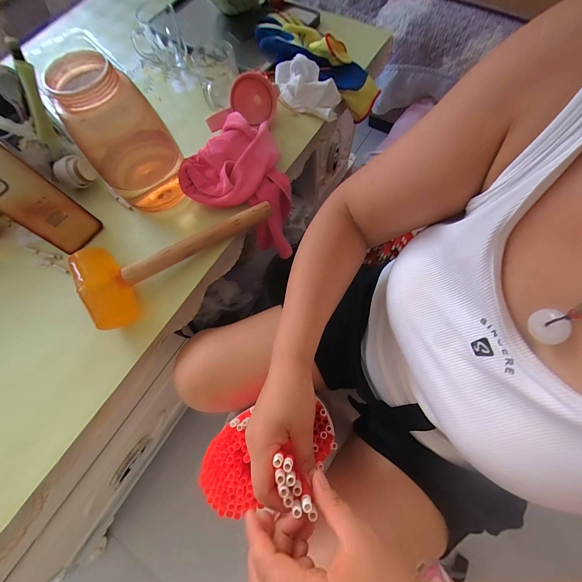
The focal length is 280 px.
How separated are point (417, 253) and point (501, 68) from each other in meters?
0.157

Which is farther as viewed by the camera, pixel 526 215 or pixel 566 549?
pixel 566 549

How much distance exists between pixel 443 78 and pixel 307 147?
71.2 cm

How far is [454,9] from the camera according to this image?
789 mm

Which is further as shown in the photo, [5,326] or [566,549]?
[5,326]

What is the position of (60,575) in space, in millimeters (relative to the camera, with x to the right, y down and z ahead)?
(-492, 609, 592)

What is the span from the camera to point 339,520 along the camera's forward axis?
21.3 centimetres

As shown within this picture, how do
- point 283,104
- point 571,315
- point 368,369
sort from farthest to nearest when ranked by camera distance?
point 283,104 → point 368,369 → point 571,315

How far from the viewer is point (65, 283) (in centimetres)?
45.7

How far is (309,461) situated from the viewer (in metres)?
0.262

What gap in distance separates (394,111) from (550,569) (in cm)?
129.0

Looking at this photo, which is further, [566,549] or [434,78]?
[434,78]

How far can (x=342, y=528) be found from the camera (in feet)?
0.682

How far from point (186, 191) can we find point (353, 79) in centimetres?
46.5

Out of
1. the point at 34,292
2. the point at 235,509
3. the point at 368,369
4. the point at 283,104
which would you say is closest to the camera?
the point at 235,509

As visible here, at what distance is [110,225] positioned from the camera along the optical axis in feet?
1.609

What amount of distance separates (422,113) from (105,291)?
1.127 meters

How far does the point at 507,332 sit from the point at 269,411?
21.5 centimetres

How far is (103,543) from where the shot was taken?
72.7 cm

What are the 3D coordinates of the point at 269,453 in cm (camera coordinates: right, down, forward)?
(-1.9, 14.7, 24.9)

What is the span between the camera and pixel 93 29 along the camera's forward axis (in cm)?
69.3

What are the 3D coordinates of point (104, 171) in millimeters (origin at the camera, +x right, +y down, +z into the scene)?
(-278, -177, 410)

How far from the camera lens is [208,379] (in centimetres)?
38.7
